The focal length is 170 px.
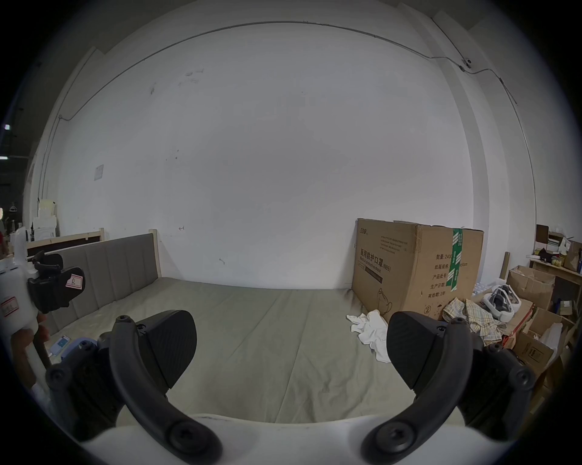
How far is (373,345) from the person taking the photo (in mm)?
530

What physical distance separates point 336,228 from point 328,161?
0.454 meters

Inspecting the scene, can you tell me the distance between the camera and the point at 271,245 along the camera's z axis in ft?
3.748

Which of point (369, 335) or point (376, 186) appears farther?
point (376, 186)

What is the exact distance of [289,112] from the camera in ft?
3.413

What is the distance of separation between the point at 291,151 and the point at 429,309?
1.189 m

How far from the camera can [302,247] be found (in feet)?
3.752

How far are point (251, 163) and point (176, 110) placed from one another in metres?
0.932

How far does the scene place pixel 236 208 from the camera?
1.116m

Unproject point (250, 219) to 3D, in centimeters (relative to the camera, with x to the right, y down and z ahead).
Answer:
(-26.8, -8.8, 112.5)

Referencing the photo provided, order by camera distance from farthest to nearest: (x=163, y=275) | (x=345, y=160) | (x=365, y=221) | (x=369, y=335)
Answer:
(x=163, y=275) → (x=345, y=160) → (x=365, y=221) → (x=369, y=335)

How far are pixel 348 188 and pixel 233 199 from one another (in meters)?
0.774

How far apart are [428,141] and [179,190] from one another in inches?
81.75

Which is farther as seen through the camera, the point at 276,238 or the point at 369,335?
the point at 276,238

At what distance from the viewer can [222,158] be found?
3.537 feet

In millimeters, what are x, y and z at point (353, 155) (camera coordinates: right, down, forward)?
(432, -539, 1070)

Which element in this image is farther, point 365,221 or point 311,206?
point 311,206

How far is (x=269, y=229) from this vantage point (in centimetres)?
113.2

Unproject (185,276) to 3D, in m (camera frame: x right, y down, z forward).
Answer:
(-0.819, 0.341, 1.163)

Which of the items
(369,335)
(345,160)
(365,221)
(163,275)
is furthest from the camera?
(163,275)

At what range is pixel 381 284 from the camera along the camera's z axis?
0.751 metres

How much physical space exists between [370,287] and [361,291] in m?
0.143

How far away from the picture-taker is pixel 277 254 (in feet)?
3.766
